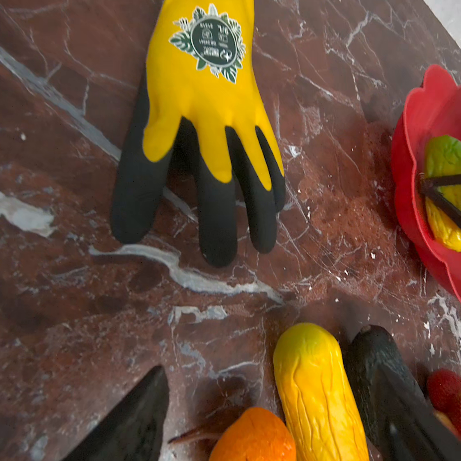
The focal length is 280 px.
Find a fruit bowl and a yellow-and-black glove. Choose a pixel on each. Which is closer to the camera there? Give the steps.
Fruit bowl: at (441, 110), depth ≈ 34.3 cm
Yellow-and-black glove: at (201, 112), depth ≈ 15.6 cm
Compare the depths: 15.6 < 34.3
Answer: yellow-and-black glove
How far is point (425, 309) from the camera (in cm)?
30.5
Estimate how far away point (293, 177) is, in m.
0.231
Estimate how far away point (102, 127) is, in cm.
15.8
